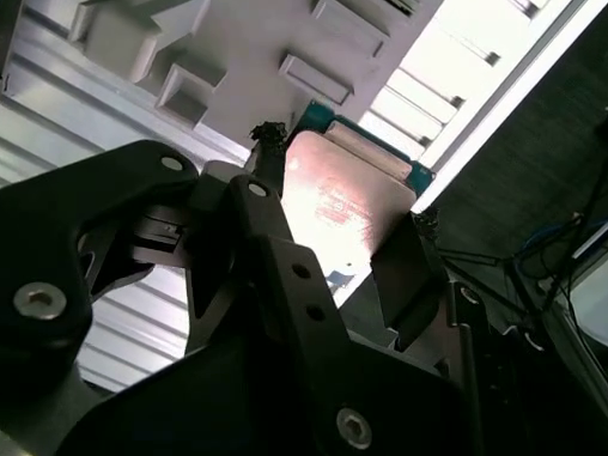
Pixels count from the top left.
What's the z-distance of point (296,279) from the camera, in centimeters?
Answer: The depth of point (296,279) is 8.3 cm.
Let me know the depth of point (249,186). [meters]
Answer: The distance from the camera to point (249,186) is 0.110 m.
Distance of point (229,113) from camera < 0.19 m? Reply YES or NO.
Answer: NO
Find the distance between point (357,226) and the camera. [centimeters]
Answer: In this image, the depth of point (357,226) is roughly 15.0 cm.
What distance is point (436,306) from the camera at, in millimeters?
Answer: Seen from the camera, point (436,306) lies at a depth of 120 mm.
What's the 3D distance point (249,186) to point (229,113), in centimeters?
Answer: As the crow flies, point (249,186) to point (229,113) is 28.9 cm.
